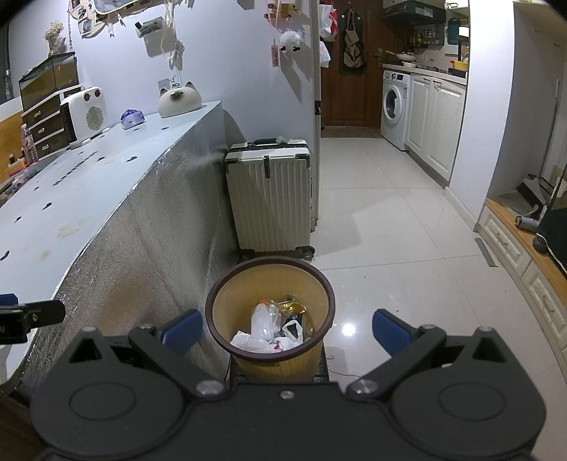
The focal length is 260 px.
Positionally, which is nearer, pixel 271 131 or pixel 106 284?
pixel 106 284

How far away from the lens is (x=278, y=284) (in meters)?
0.613

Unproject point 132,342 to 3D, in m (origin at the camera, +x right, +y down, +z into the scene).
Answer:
(-0.051, 0.031, 0.071)

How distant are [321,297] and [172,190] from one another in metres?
0.392

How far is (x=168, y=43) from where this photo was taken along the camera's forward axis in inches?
31.68

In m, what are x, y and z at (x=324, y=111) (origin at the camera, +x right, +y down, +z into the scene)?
(0.421, -1.641, 2.898)

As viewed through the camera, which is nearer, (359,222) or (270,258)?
(270,258)

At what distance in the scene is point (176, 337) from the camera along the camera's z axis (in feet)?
0.319

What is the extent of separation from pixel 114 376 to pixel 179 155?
603 mm

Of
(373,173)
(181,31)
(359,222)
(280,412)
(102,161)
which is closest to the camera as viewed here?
(280,412)

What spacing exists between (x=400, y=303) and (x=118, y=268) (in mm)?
1070

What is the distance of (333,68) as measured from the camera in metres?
2.542

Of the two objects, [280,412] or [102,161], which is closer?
[280,412]

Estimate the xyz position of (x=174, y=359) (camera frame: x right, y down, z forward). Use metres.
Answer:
(-0.032, 0.032, 0.064)

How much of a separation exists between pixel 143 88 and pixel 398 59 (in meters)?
2.717

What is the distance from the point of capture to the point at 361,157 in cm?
231.2

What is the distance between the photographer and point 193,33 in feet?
2.607

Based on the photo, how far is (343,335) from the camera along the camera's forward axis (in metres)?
0.976

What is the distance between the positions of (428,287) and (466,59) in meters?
1.785

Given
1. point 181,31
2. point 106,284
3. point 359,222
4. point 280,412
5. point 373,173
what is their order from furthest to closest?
point 373,173, point 359,222, point 181,31, point 106,284, point 280,412

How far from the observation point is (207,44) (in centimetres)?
83.9

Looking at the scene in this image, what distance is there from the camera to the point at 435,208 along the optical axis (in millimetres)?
1628

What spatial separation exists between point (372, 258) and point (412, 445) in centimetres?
132.1
